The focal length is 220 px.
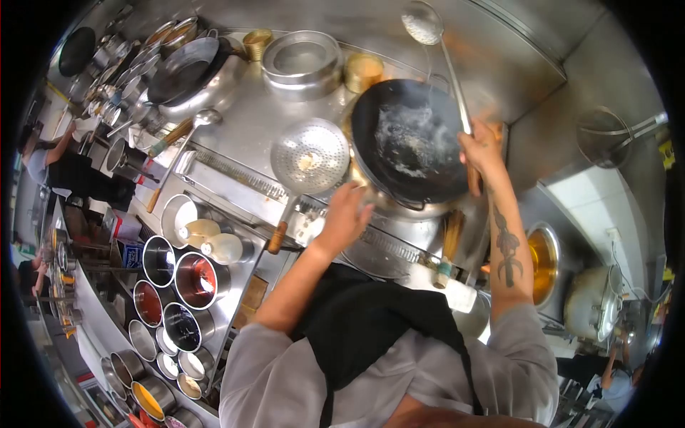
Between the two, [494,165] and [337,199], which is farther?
[337,199]

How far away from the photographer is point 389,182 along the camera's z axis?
2.243ft

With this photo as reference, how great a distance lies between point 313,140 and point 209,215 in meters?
0.461

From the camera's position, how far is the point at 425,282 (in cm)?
65.5

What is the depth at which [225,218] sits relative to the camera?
2.293 feet

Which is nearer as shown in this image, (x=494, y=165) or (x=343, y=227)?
(x=494, y=165)

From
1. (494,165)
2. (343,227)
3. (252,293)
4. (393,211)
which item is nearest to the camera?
(494,165)

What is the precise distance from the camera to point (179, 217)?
2.036ft

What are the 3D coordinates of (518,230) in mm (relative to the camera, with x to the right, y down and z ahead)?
(306, 23, 296)

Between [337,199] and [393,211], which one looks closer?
[337,199]

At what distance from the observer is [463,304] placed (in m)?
0.641

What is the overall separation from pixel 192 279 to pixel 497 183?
2.895 ft

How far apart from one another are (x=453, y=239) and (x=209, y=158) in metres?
1.001

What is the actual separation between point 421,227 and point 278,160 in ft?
1.869

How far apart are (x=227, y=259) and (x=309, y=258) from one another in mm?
273

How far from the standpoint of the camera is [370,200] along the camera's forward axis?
74.5 centimetres

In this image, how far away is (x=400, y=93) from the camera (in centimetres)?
66.0

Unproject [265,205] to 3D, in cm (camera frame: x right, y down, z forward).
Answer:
(-26.8, -4.3, 70.6)

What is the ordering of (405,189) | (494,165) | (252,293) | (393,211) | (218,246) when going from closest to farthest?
(494,165), (218,246), (405,189), (393,211), (252,293)

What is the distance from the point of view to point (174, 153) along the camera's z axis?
660 mm

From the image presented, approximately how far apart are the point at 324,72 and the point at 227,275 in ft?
2.743

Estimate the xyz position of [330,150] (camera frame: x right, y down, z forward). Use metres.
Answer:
(-0.050, -0.230, 0.726)

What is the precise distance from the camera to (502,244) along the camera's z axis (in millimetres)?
315
